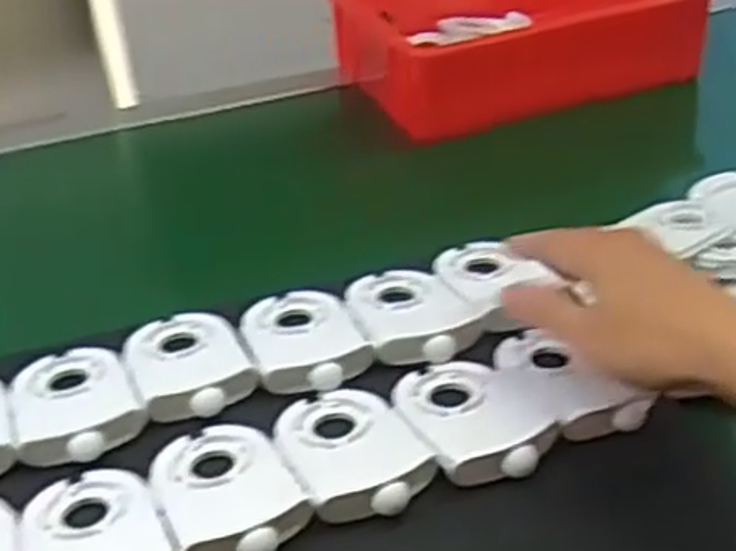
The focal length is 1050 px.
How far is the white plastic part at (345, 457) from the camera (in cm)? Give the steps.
Edges: (322, 394), (393, 515)
True span: about 6.5 cm
Apparent span = sqrt((393 - 322)^2 + (515 - 394)^2) = 140 px
Depth = focal length * true span / apparent span = 1050 * 6.5 / 140 = 48.8 cm
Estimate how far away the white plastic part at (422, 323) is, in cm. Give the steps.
Edges: (350, 313), (482, 313)
True span: about 7.2 cm
Apparent span = 482 - 350 = 132 px
Depth = focal length * true span / apparent span = 1050 * 7.2 / 132 = 57.3 cm
